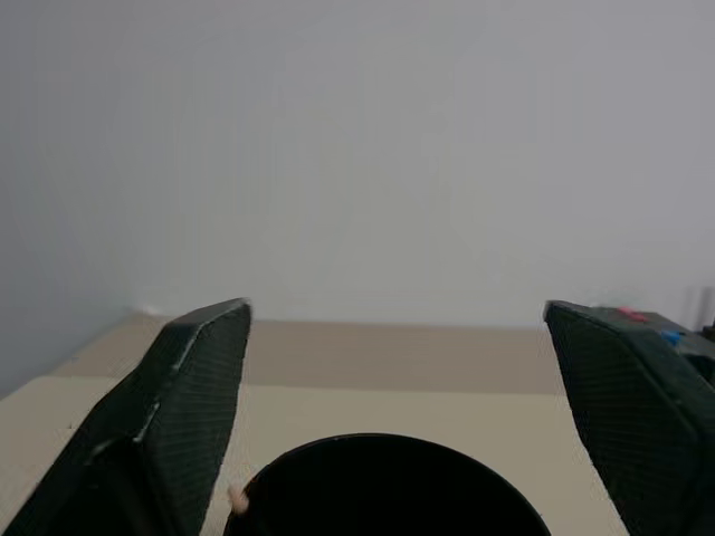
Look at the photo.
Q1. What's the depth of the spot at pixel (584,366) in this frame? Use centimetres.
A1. roughly 8.4 centimetres

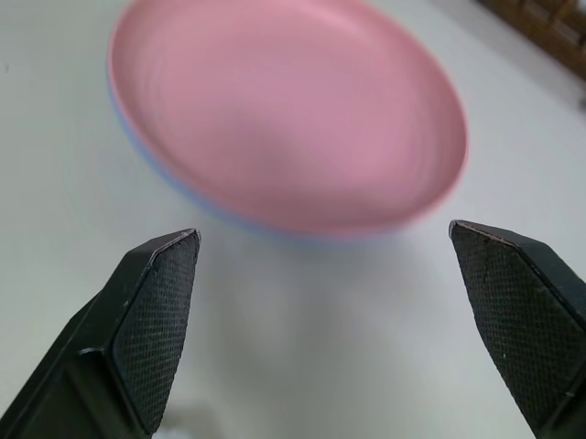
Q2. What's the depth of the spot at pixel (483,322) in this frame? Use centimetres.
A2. roughly 8.5 centimetres

